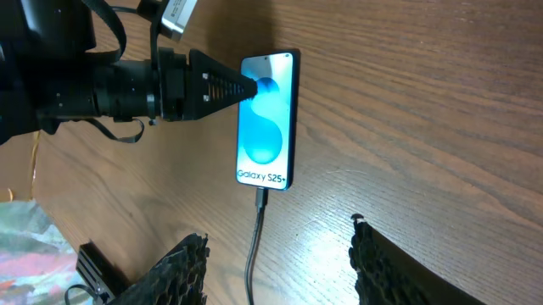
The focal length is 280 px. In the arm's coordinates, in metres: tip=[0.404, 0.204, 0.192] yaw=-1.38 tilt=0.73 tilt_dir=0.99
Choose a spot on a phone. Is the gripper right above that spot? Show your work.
Phone: pixel (266, 118)
Going straight down, the gripper lands at: (382, 197)
Offset right in the image ≈ -0.125 m
Offset up in the image ≈ 0.087 m
Image right, in the arm's axes = (cos(yaw), sin(yaw)) = (cos(-1.38), sin(-1.38)) = (0.190, -0.982)
Image up, in the arm's axes = (-sin(yaw), cos(yaw)) = (0.982, 0.190)
Move = offset right × image right + offset up × image up = -0.125 × (0.190, -0.982) + 0.087 × (0.982, 0.190) = (0.062, 0.139) m
Goal = tip + move = (0.404, 0.204) + (0.062, 0.139) = (0.466, 0.343) m
Distance to move = √(0.062² + 0.139²) = 0.152 m
Lined up (within 0.02 m)? 0.152 ≥ 0.02, so no
